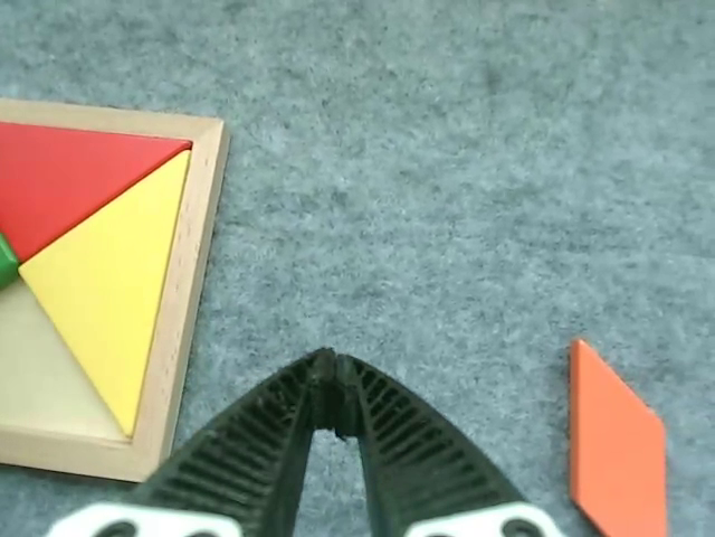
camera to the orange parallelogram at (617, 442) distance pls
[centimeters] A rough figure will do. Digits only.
15

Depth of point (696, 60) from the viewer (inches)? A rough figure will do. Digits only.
7

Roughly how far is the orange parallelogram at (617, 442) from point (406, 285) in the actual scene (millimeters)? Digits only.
79

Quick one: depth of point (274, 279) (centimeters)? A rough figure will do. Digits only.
17

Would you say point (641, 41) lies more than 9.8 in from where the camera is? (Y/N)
N.

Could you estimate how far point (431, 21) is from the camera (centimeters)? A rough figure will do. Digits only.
19

